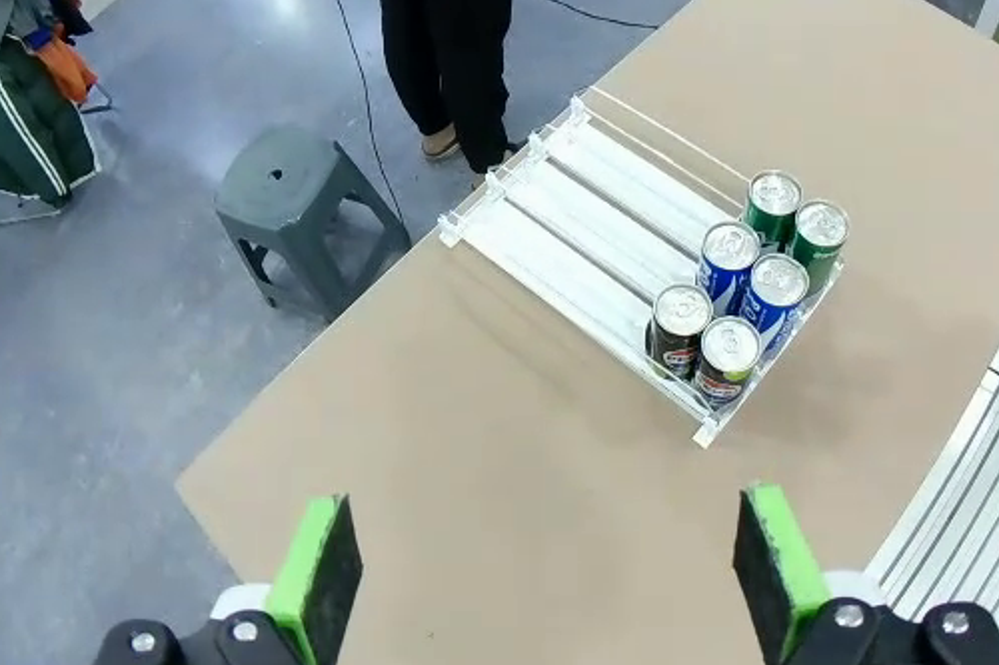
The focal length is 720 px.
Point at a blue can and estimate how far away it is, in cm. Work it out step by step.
Location: (730, 250)
Edge pixels: (699, 258), (748, 276)
Span in pixels = sqrt((748 - 699)^2 + (276 - 258)^2) = 52 px
Actual span ≈ 4.6 cm
Depth = focal length * actual span / span in pixels = 720 * 4.6 / 52 = 63.7 cm
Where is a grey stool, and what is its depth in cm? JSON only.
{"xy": [280, 194], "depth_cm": 146.7}
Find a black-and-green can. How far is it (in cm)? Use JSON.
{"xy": [822, 226], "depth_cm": 62.2}
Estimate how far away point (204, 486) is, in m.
0.703
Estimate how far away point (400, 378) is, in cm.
74.4
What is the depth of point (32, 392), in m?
1.743
